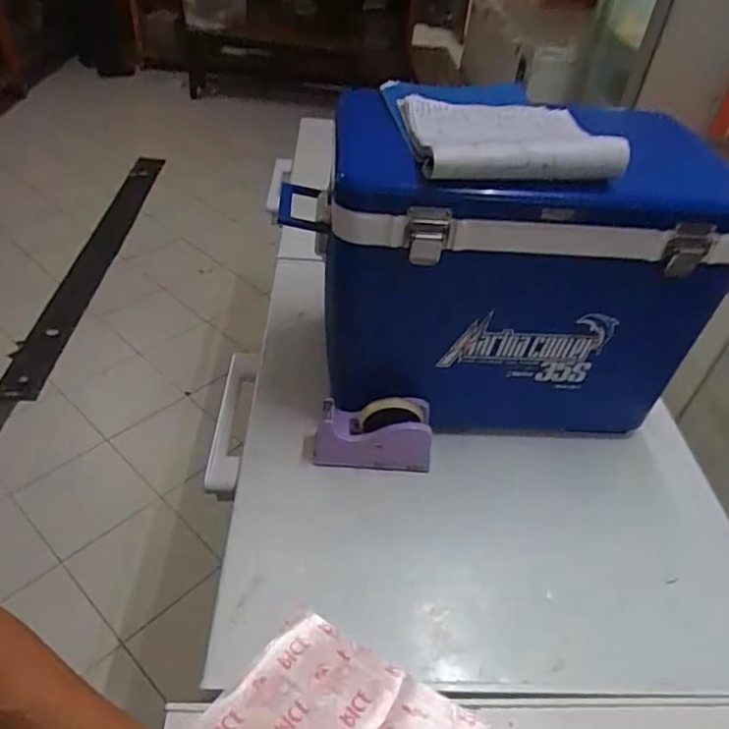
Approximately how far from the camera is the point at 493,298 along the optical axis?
0.69 meters

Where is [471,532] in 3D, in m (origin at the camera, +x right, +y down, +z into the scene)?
(0.136, 0.213, 0.749)

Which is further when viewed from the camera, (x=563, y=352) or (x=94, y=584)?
(x=94, y=584)

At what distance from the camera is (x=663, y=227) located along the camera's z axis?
2.066 ft

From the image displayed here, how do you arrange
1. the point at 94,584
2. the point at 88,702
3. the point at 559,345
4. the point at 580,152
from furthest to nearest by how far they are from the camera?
the point at 94,584 → the point at 559,345 → the point at 580,152 → the point at 88,702

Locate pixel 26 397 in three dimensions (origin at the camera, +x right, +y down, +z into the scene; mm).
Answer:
(-1200, 117, 2086)

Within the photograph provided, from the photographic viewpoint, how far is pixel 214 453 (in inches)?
33.97

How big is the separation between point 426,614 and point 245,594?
20.8 cm

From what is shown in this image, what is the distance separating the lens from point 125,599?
1562 mm

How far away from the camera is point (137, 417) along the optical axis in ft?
6.87

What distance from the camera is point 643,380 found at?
2.559ft

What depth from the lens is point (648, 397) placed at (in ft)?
2.64

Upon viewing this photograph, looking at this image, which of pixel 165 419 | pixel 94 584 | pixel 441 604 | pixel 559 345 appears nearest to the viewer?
pixel 441 604

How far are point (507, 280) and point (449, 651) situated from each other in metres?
0.41

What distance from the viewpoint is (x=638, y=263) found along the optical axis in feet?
2.16

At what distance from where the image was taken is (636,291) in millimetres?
685

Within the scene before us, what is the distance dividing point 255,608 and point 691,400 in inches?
55.58

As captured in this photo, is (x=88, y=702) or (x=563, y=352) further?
(x=563, y=352)

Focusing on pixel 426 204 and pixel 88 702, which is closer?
pixel 88 702

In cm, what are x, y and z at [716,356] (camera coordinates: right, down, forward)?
(92.1, -2.2, 153.9)

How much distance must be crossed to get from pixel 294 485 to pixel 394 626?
8.98 inches

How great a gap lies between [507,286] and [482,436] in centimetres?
26.2

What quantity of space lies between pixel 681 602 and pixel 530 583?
0.18 meters
